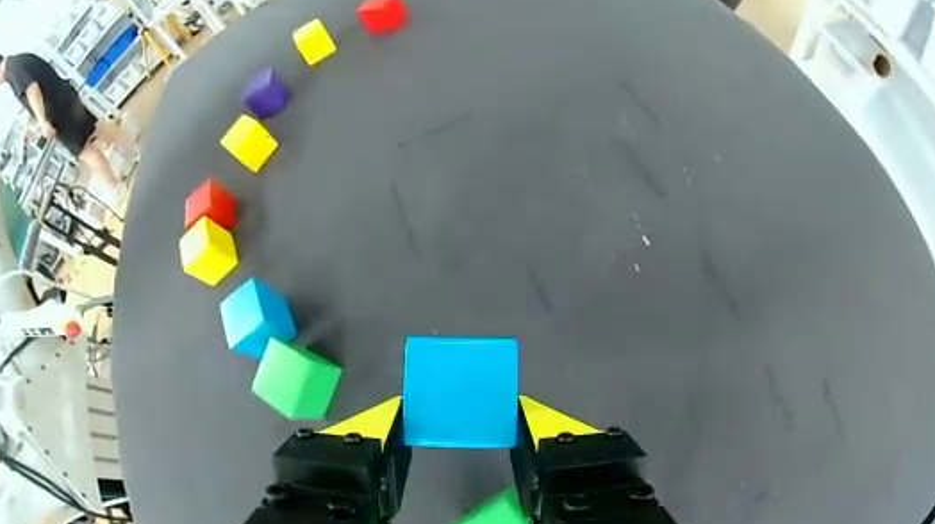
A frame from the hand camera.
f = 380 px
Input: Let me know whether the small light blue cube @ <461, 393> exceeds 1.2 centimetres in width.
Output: Yep.
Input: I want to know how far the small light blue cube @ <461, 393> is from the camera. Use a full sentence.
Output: The small light blue cube @ <461, 393> lies at roughly 9.5 centimetres from the camera.
